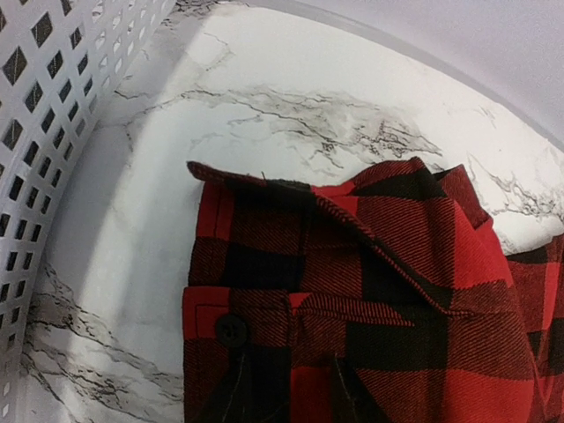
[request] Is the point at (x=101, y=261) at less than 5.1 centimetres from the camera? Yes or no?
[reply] no
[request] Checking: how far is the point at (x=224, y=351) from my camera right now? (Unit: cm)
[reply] Depth: 9.5 centimetres.
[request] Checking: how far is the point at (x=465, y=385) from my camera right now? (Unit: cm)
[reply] Depth: 7.8 centimetres.
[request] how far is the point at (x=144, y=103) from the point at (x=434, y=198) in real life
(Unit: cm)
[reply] It's about 13.1 centimetres.
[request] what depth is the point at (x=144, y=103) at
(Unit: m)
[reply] That's 0.120 metres.
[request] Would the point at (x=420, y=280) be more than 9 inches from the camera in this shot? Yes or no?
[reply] no
